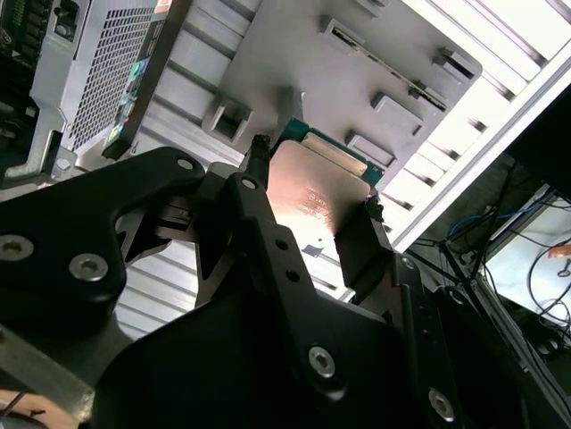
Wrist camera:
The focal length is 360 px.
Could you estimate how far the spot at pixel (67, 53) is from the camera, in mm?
Approximately 192 millimeters.
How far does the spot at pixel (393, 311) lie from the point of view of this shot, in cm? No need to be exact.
Looks like 9 centimeters.
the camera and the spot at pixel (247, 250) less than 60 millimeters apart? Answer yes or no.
no
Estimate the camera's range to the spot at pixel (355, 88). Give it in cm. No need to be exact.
It's roughly 36 centimeters from the lens.
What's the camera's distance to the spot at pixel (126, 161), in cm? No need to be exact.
It's about 9 centimeters away.
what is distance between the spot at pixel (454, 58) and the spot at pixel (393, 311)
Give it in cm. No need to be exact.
Just about 31 centimeters.
